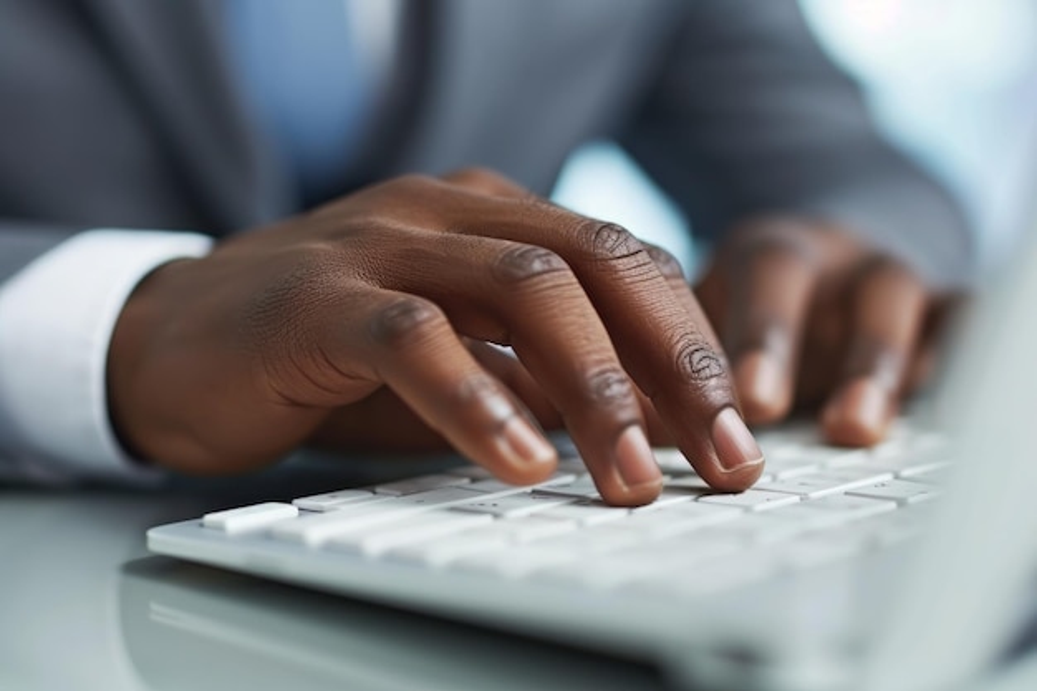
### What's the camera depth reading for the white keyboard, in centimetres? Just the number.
46.7

